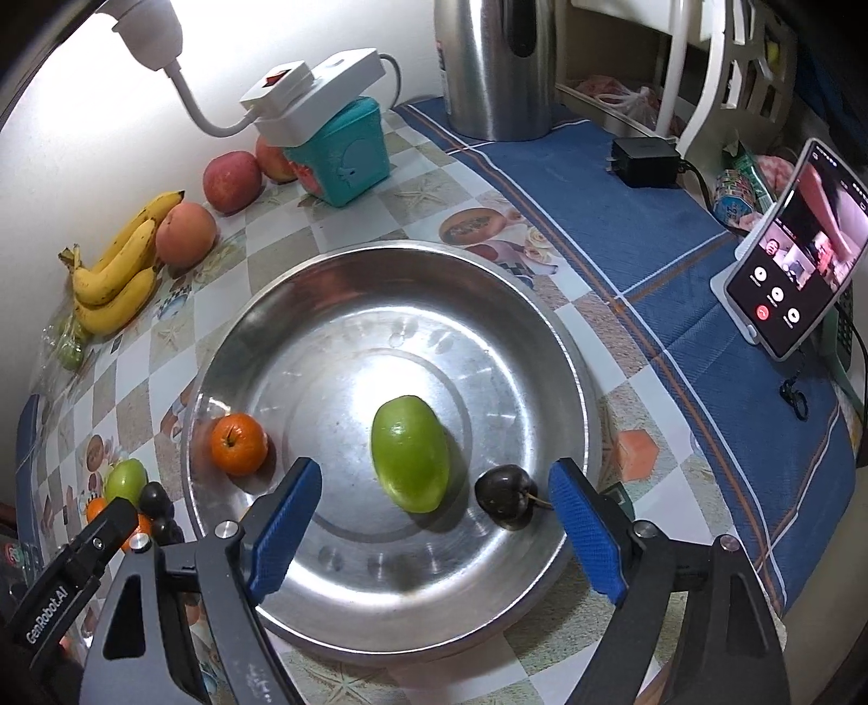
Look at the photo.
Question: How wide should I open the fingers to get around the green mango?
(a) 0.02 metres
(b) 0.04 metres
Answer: (b) 0.04 metres

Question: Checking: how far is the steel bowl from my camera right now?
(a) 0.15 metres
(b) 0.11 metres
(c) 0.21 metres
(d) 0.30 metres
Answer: (a) 0.15 metres

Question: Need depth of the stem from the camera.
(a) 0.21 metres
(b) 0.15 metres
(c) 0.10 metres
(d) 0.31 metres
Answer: (b) 0.15 metres

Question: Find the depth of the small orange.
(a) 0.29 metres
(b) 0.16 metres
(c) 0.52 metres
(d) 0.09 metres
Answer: (b) 0.16 metres

